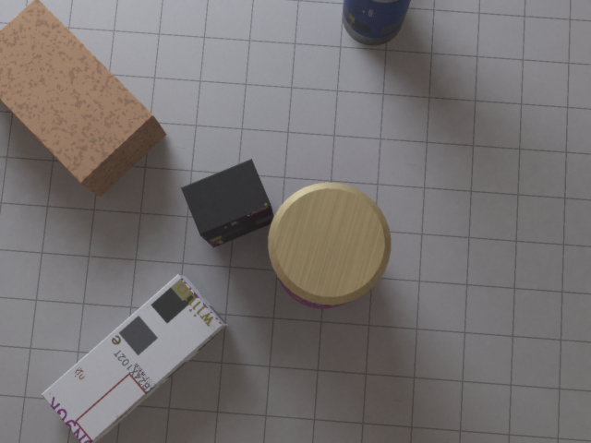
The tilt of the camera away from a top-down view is 8°.
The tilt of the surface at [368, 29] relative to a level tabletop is 90°.
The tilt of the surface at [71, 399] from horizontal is 0°.
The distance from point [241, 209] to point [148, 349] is 110 mm.
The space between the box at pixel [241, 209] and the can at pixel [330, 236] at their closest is 9 mm.
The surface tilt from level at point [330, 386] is 0°.
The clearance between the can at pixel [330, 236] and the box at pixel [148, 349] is 45 mm.
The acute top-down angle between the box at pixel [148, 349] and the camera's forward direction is 50°.
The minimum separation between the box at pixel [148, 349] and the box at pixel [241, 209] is 27 mm.
